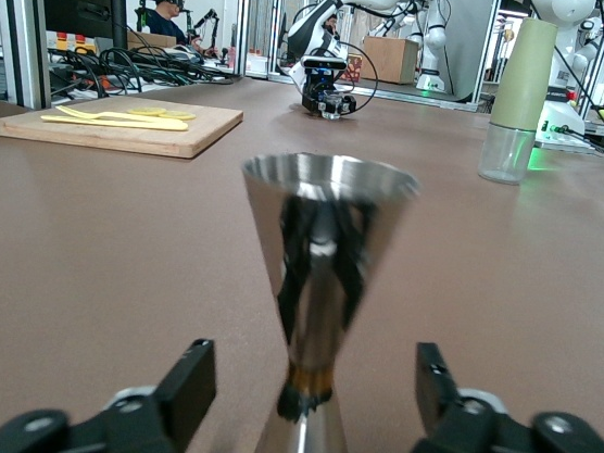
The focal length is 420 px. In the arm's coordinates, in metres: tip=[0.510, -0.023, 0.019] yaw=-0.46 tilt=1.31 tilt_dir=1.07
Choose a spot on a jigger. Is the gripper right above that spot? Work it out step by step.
Jigger: at (328, 225)
Going straight down, the gripper lands at: (308, 421)
Gap right in the image ≈ -0.001 m
Gap up in the image ≈ -0.029 m, after correcting for the viewing angle (in raw pixels, the point is above the landing spot)
Image right, in the arm's axes = (cos(yaw), sin(yaw)) = (cos(-0.46), sin(-0.46)) = (0.896, -0.444)
Image up, in the arm's axes = (-sin(yaw), cos(yaw)) = (0.444, 0.896)
Move = gap right * image right + gap up * image up = -0.001 * (0.896, -0.444) + (-0.029) * (0.444, 0.896) = (-0.014, -0.026) m
Target = tip + move = (0.510, -0.023) + (-0.014, -0.026) = (0.496, -0.049) m
Length of the move = sqrt((-0.014)^2 + (-0.026)^2) = 0.030 m
Lined up (within 0.02 m)? 0.030 >= 0.02, so no
